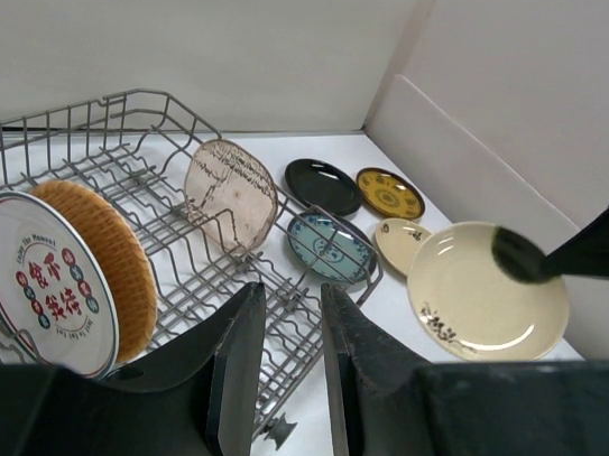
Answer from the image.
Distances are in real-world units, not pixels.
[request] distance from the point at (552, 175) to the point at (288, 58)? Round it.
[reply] about 20 inches
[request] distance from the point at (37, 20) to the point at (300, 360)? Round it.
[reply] about 21 inches
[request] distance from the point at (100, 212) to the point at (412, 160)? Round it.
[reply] about 30 inches
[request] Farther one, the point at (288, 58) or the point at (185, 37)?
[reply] the point at (288, 58)
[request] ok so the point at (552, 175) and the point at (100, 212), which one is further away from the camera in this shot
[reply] the point at (552, 175)
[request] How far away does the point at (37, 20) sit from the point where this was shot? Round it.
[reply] about 22 inches
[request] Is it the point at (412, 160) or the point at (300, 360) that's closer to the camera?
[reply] the point at (300, 360)
